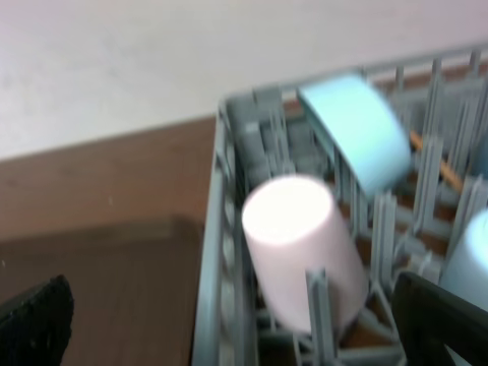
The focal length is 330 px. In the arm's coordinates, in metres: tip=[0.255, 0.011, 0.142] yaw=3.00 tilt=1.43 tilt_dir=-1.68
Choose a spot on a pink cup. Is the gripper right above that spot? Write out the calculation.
Pink cup: at (299, 240)
Where the gripper would land: below the picture
Error right in the picture ≈ 0.028 m
Error up in the picture ≈ 0.074 m
Picture right, in the arm's axes = (cos(yaw), sin(yaw)) = (cos(3.00), sin(3.00)) = (-0.990, 0.141)
Picture up, in the arm's axes = (-sin(yaw), cos(yaw)) = (-0.141, -0.990)
Move = error right × picture right + error up × picture up = 0.028 × (-0.990, 0.141) + 0.074 × (-0.141, -0.990) = (-0.038, -0.069) m
New position = tip + move = (0.255, 0.011) + (-0.038, -0.069) = (0.217, -0.058) m
Distance to move = √((-0.038)² + (-0.069)²) = 0.079 m
Lined up (within 0.02 m)? 0.079 ≥ 0.02, so no
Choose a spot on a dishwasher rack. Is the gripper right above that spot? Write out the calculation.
Dishwasher rack: at (454, 89)
Where the gripper would land: below the picture
Error right in the picture ≈ 0.240 m
Error up in the picture ≈ 0.304 m
Picture right, in the arm's axes = (cos(yaw), sin(yaw)) = (cos(3.00), sin(3.00)) = (-0.990, 0.141)
Picture up, in the arm's axes = (-sin(yaw), cos(yaw)) = (-0.141, -0.990)
Move = error right × picture right + error up × picture up = 0.240 × (-0.990, 0.141) + 0.304 × (-0.141, -0.990) = (-0.280, -0.267) m
New position = tip + move = (0.255, 0.011) + (-0.280, -0.267) = (-0.025, -0.256) m
Distance to move = √((-0.280)² + (-0.267)²) = 0.387 m
Lined up (within 0.02 m)? 0.387 ≥ 0.02, so no
